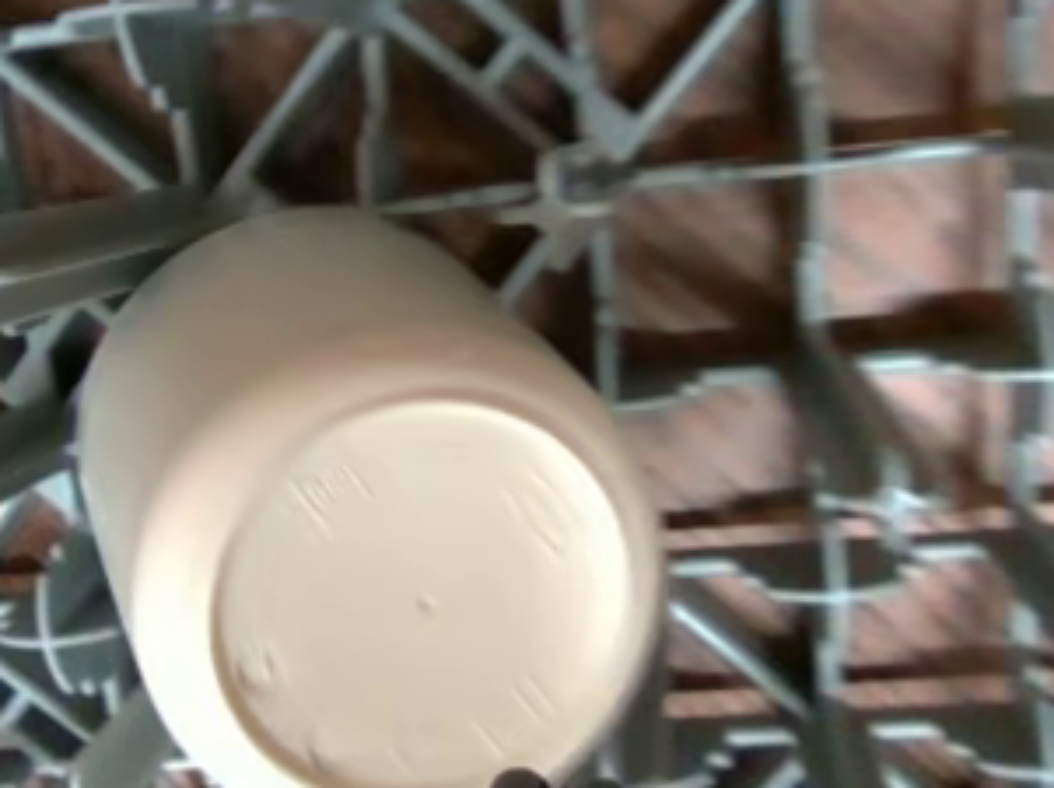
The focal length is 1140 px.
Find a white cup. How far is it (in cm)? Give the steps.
Position in the image: (372, 516)
Opposite edges: (130, 630), (600, 402)
Size in pixels = sqrt((600 - 130)^2 + (630 - 402)^2) = 522 px
Actual size ≈ 5.3 cm
Distance = focal length * actual size / size in pixels = 1140 * 5.3 / 522 = 11.6 cm
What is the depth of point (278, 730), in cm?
11.7
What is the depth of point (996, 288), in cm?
21.4
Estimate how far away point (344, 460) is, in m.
0.114
